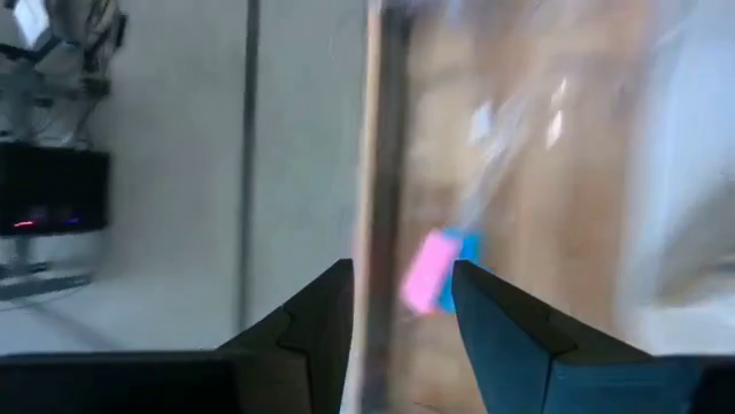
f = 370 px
the point at (611, 189) depth from viewpoint (feet): 0.8
farther from camera (the point at (162, 227) vs the point at (44, 69)): point at (44, 69)
depth to the point at (679, 46) (feet): 0.7
camera distance difference the point at (21, 307) vs the point at (4, 238) (feet): 3.3
